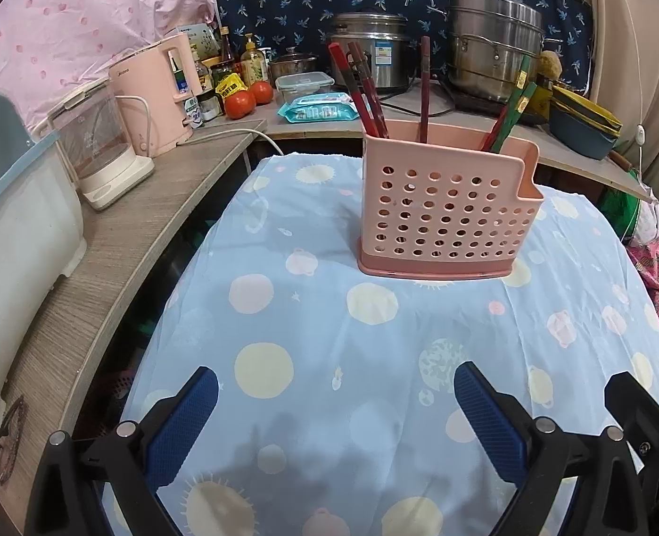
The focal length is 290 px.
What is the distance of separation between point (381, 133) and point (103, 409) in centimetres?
65.4

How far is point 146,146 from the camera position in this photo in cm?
47.3

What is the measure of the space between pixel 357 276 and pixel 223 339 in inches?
5.83

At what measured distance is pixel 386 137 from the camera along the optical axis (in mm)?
240

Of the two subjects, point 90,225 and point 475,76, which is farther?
point 475,76

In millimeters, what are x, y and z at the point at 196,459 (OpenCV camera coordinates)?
(-109, 154, 180)

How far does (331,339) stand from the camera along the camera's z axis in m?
0.25

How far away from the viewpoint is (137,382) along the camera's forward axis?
0.23 meters

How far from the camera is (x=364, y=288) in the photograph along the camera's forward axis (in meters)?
0.29

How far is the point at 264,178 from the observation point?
44.3cm

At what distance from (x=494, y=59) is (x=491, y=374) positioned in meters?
0.72

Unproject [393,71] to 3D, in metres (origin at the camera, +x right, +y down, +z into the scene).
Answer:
(0.179, -0.562, 0.678)

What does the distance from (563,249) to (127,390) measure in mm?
796

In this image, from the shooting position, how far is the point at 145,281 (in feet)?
0.95

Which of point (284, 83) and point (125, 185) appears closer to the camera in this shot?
point (125, 185)

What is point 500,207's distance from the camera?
228 mm

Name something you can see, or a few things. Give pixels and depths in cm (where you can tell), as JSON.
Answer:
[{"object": "wooden counter", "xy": [111, 277], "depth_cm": 26.7}, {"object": "pink perforated utensil holder", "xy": [445, 210], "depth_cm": 23.5}, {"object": "blue patterned tablecloth", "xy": [333, 342], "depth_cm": 25.0}, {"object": "glass kettle", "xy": [97, 149]}, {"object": "pink appliance", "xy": [158, 97], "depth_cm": 43.0}, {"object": "white box", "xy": [8, 266]}]

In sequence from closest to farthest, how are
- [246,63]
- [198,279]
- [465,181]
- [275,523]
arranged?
1. [275,523]
2. [465,181]
3. [198,279]
4. [246,63]
